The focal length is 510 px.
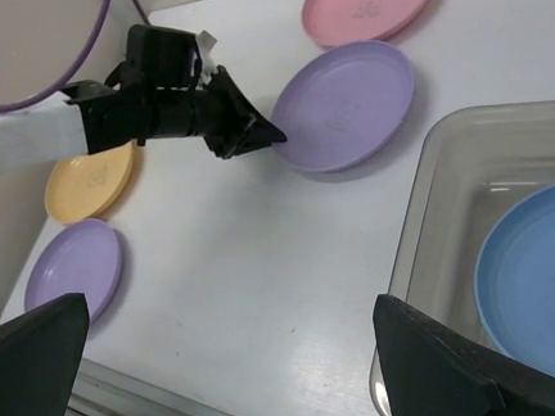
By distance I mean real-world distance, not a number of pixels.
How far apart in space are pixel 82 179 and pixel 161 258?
286 mm

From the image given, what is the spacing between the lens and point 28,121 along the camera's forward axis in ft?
1.450

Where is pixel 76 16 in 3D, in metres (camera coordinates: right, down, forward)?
(-0.399, -0.380, 0.997)

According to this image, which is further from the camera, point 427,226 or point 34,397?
point 427,226

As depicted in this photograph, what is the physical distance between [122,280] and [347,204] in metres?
0.350

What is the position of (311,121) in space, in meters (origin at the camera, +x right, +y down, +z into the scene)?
(0.046, -0.118, 0.703)

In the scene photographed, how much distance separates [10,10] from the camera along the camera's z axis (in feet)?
2.911

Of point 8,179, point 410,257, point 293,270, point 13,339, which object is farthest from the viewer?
point 8,179

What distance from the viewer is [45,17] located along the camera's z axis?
3.094ft

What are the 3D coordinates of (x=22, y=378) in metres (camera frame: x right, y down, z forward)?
(-0.055, 0.036, 0.102)

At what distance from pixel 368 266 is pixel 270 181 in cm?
19.4

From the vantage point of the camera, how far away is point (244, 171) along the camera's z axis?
71.6cm

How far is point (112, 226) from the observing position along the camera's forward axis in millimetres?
796

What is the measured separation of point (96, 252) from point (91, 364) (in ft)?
0.586

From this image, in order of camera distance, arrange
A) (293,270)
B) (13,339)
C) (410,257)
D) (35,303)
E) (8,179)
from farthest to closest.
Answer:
(8,179)
(35,303)
(293,270)
(410,257)
(13,339)

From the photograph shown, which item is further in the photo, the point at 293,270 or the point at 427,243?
the point at 293,270

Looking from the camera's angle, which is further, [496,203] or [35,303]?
[35,303]

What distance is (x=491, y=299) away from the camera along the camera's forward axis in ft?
1.510

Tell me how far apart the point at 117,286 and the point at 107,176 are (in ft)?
0.734

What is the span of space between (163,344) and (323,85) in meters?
0.417

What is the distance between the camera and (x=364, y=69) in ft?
2.306

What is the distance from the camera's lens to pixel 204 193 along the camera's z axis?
0.732 m

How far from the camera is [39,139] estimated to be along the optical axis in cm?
45.4
